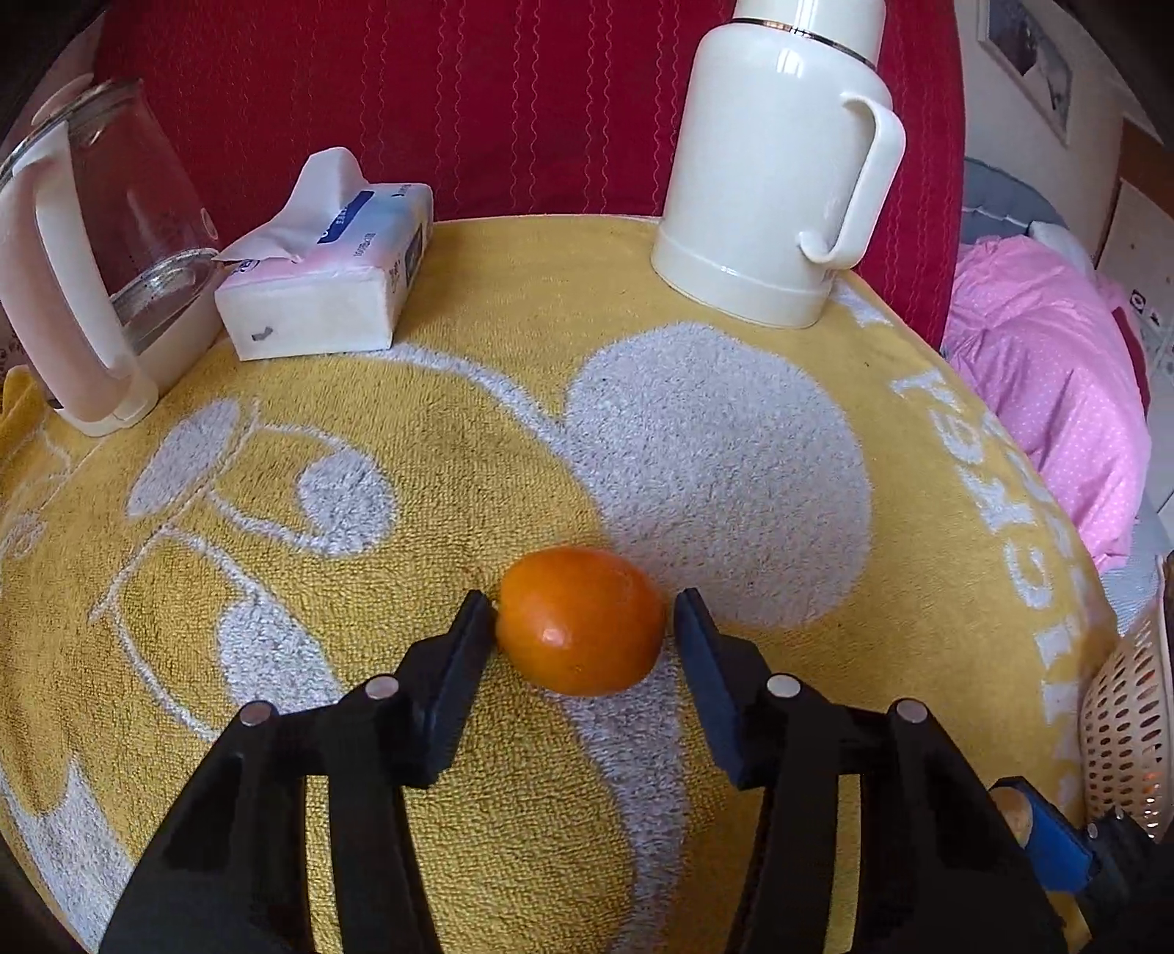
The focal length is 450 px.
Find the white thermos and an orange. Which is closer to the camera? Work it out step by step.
White thermos: pixel (777, 161), depth: about 17.0 cm
Orange: pixel (579, 621), depth: about 9.6 cm
Compare the depths: 9.6 < 17.0
Closer to the camera: orange
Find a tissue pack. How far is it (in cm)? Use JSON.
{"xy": [330, 271], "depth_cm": 15.5}
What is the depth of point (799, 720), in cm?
6.6
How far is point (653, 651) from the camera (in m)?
0.10
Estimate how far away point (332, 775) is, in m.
0.05
